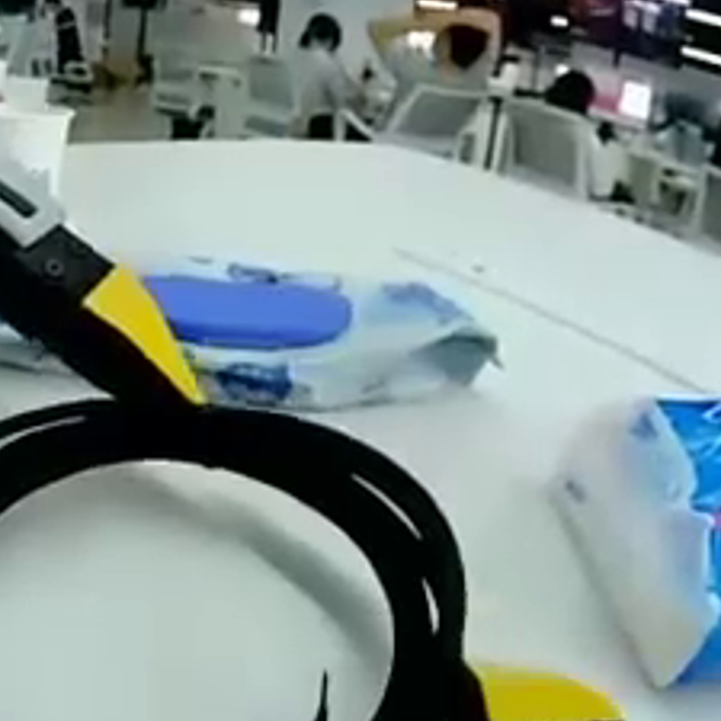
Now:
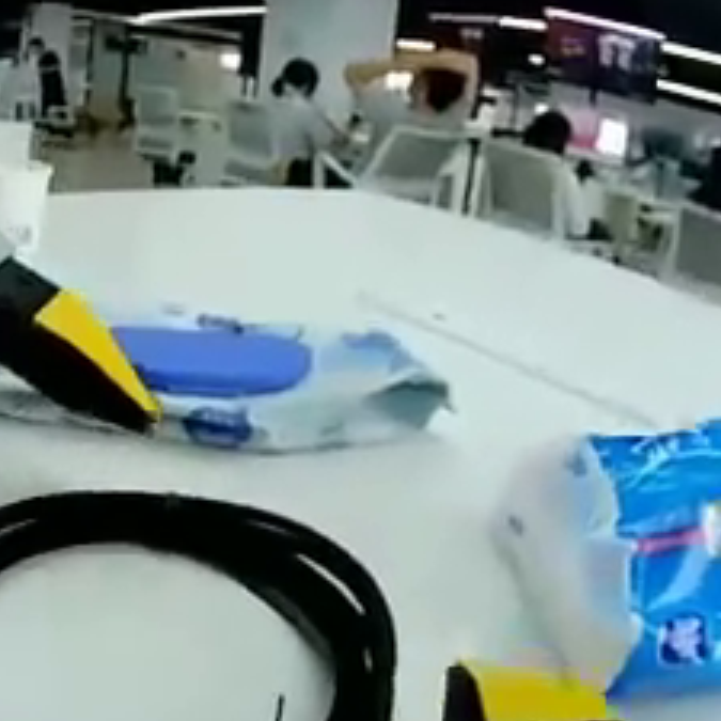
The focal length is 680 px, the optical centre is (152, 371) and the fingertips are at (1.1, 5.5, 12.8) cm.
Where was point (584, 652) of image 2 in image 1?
[655, 634]
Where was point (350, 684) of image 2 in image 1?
[406, 663]
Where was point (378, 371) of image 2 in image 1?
[425, 324]
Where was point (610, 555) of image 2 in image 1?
[688, 529]
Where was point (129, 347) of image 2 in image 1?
[162, 299]
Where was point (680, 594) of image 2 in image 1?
out of view
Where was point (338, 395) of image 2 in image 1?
[382, 350]
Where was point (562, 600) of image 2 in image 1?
[633, 576]
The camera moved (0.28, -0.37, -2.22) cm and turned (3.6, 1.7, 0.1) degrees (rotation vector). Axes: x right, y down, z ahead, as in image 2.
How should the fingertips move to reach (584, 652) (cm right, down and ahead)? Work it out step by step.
In image 1: (655, 634)
Lens distortion: too large to triangulate
Estimated depth ≈ 14.5 cm
Right of the camera ≈ 11.7 cm
Down from the camera ≈ 7.6 cm
From the fingertips = (right, down, depth) - fingertips = (11.7, 7.6, 14.5) - (1.1, 5.5, 12.8) = (10.6, 2.1, 1.7) cm
If I closed now, would that point be between the fingertips? no
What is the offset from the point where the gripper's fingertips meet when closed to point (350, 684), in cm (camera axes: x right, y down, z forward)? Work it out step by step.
In image 1: (406, 663)
Lens distortion: too large to triangulate
Estimated depth ≈ 14.5 cm
Right of the camera ≈ 4.7 cm
Down from the camera ≈ 7.5 cm
From the fingertips = (right, down, depth) - fingertips = (4.7, 7.5, 14.5) - (1.1, 5.5, 12.8) = (3.6, 2.0, 1.7) cm
If I closed now, would that point be between the fingertips? no
